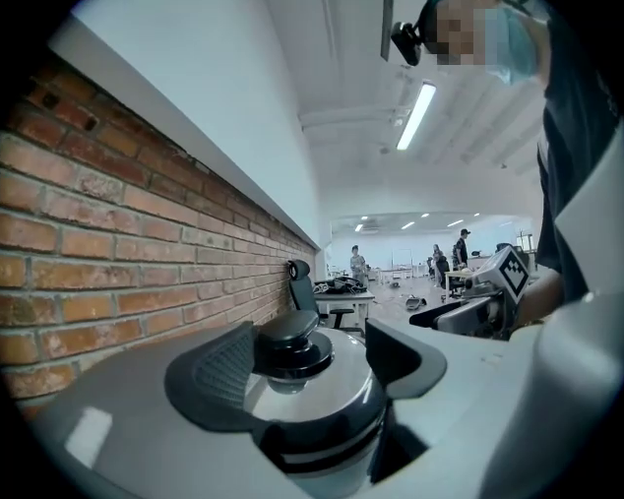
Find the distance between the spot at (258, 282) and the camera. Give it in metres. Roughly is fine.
About 0.77m.
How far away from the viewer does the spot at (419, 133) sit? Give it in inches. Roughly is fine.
About 76in.
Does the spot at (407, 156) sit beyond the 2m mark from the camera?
Yes.
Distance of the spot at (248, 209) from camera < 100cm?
Yes.
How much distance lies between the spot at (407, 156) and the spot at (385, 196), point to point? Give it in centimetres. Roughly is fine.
About 114cm.
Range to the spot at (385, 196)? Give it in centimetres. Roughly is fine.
About 273cm.
